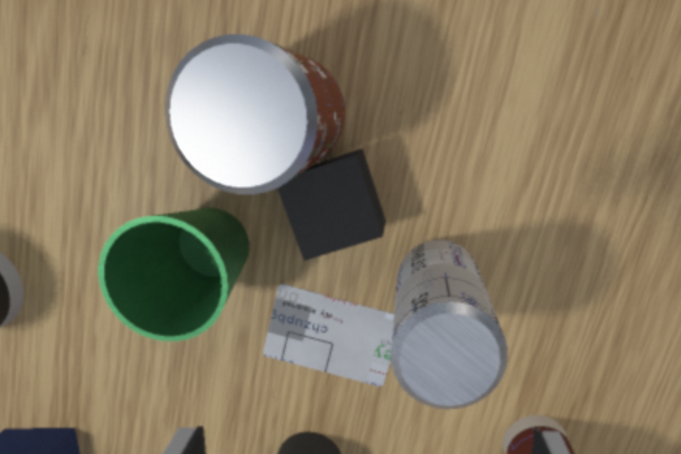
[request] As the gripper's camera sees it, which way, up or down, to aim at the can at <251, 112>?
Options: up | down
[reply] up
[request] How far is the cup at <173, 271> beyond where the jaws currently end, along the gripper axis?
Options: 235 millimeters | 131 millimeters
[reply] 235 millimeters
[request] Tell me how to nudge the arm so it's aiming right at the cube at <333, 206>.
Options: right: 26 millimeters, up: 23 millimeters | left: 26 millimeters, up: 23 millimeters | left: 26 millimeters, down: 23 millimeters | right: 26 millimeters, down: 23 millimeters
[reply] left: 26 millimeters, up: 23 millimeters
[request] Can you confirm the jaws are lined up with the card at <330, 335> to within 30 millimeters?
Options: No | Yes
[reply] No
[request] Distance from the end of the fingers to the can at <445, 328>, please.
Options: 123 millimeters | 236 millimeters
[reply] 123 millimeters
[request] in the cam frame, jaws up or down toward pixel <372, 2>
Options: up | down
[reply] up
[request] In the direction the gripper is pointing, how far off is the can at <251, 112>?
Options: 68 millimeters | 134 millimeters | 265 millimeters | 34 millimeters
[reply] 134 millimeters
